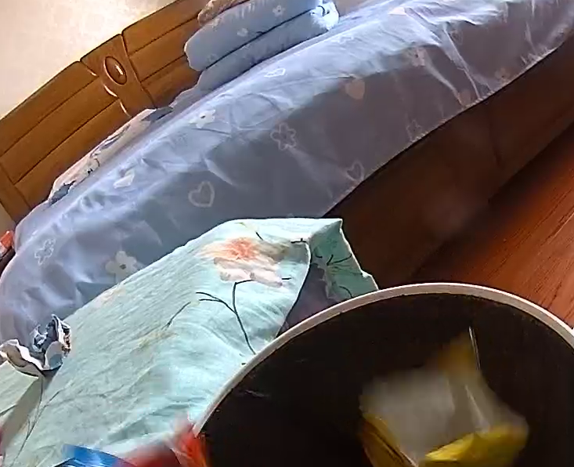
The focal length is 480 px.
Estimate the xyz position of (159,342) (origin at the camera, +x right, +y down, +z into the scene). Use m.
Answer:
(-0.082, 0.063, 0.293)

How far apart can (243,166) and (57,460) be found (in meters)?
0.51

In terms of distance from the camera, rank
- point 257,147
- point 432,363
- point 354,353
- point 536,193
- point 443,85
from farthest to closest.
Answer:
point 536,193
point 443,85
point 257,147
point 354,353
point 432,363

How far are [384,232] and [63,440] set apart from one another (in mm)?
692

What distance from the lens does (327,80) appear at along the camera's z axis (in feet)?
2.55

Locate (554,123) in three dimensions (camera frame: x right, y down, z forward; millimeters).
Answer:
(663, -327, 1111)

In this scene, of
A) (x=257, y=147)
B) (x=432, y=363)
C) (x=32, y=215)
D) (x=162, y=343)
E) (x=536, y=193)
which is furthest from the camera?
(x=32, y=215)

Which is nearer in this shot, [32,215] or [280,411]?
[280,411]

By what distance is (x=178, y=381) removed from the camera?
255 millimetres

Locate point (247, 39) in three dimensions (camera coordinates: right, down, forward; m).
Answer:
(-0.183, -0.732, 1.716)

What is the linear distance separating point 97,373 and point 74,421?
0.132ft

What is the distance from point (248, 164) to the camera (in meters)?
0.71

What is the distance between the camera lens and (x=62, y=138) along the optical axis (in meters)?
2.40

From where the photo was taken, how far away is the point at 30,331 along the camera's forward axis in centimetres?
58.3

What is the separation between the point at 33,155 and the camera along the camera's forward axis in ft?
7.64

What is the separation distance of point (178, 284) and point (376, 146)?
54.8cm

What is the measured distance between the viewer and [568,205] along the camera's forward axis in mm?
962

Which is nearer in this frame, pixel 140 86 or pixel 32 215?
pixel 32 215

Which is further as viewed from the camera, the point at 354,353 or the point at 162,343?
the point at 162,343

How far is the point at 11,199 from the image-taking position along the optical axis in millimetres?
2281

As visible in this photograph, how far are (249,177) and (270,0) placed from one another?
47.67 inches

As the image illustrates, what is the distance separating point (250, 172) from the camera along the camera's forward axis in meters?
0.71
